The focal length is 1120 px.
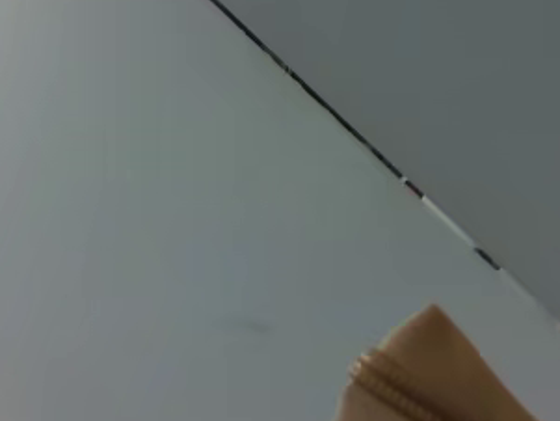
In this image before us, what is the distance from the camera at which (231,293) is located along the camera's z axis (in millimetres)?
844

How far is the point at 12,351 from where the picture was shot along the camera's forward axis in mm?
822

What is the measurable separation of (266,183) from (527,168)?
0.213 m

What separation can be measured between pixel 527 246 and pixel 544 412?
122mm

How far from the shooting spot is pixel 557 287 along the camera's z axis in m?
0.815

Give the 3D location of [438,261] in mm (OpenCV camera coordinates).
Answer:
(121, 39, 860)

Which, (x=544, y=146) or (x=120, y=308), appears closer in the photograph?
(x=544, y=146)

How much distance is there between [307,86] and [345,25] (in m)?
0.100

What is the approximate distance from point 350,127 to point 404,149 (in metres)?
0.056

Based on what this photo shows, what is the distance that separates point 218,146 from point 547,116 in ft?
0.916

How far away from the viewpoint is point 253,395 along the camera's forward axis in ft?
2.687

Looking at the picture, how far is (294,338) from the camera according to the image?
83.5cm

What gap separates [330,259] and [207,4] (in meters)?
0.242

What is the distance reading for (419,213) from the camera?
2.866 ft

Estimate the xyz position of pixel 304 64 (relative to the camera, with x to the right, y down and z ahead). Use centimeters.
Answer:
(1.9, -11.5, 88.4)

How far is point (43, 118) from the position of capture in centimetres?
88.7

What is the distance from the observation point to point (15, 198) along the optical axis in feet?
2.830

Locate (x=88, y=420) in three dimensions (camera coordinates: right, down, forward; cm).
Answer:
(-13.4, 14.6, 80.8)

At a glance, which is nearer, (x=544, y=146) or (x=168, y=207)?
(x=544, y=146)

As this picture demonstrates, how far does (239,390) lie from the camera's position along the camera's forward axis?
2.691ft
